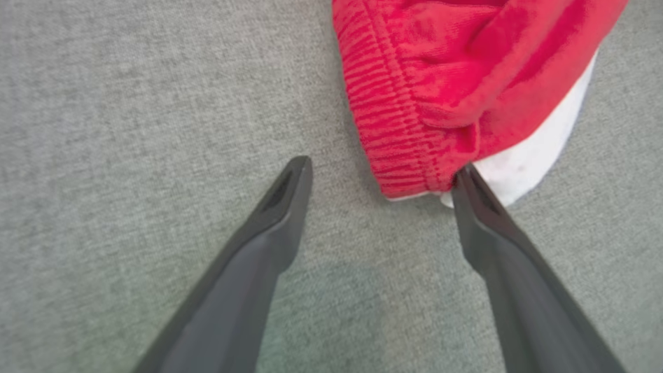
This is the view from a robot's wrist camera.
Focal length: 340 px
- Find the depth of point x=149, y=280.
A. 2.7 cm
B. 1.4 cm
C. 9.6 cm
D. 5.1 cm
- C.
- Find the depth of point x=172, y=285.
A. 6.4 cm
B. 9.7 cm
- B.
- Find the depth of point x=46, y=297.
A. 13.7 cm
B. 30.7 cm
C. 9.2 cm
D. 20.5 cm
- C.
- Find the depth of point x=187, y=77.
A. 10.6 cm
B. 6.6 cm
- A.
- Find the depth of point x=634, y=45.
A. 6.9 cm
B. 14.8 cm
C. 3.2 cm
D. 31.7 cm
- B.
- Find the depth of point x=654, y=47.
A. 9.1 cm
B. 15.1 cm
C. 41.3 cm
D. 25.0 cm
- B.
